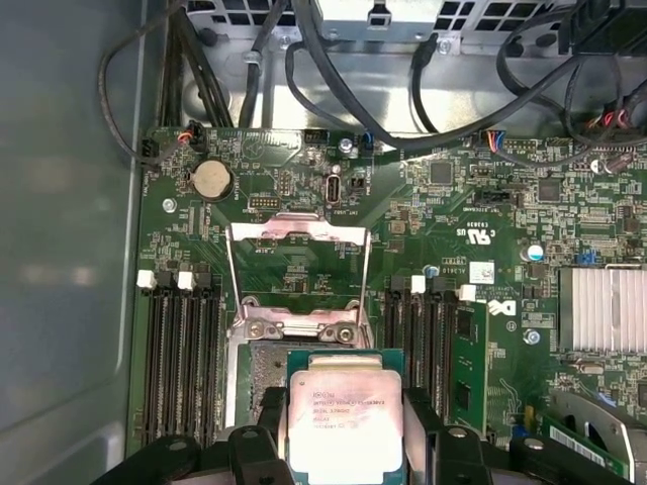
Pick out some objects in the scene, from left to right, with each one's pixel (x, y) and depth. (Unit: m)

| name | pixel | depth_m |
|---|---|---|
| black memory slot | [152, 375] | 0.210 |
| black memory slot | [190, 360] | 0.210 |
| black cable | [203, 73] | 0.230 |
| black memory slot | [209, 304] | 0.210 |
| black cable | [254, 88] | 0.236 |
| black cable | [305, 21] | 0.150 |
| metal CPU socket bracket | [350, 325] | 0.204 |
| black memory slot | [390, 309] | 0.208 |
| black memory slot | [408, 342] | 0.207 |
| black memory slot | [417, 300] | 0.202 |
| black cable | [423, 55] | 0.224 |
| black memory slot | [426, 326] | 0.206 |
| green motherboard | [470, 248] | 0.212 |
| black cable | [505, 76] | 0.205 |
| silver heatsink | [602, 309] | 0.200 |
| black cable | [638, 95] | 0.200 |

